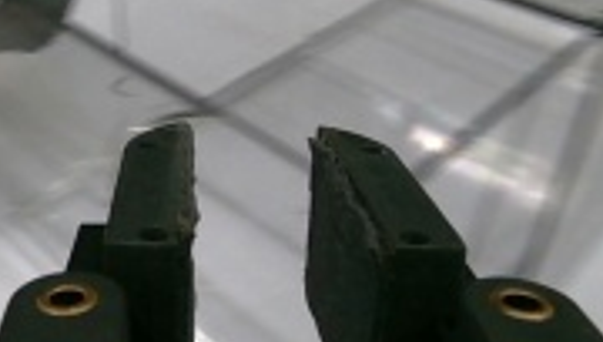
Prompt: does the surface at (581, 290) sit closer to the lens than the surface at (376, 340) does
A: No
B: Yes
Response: A: No

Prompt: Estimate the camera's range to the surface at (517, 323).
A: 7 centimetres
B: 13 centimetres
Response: A: 7 centimetres

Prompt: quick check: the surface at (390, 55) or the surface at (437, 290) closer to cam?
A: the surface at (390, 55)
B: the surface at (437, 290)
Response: B: the surface at (437, 290)

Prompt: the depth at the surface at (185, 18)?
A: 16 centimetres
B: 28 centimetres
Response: B: 28 centimetres

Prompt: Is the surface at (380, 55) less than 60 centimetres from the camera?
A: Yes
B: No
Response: A: Yes

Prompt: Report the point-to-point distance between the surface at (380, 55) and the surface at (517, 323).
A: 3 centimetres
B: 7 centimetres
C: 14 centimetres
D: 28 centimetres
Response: D: 28 centimetres

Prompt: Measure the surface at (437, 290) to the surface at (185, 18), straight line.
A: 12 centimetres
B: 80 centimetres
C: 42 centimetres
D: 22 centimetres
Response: D: 22 centimetres

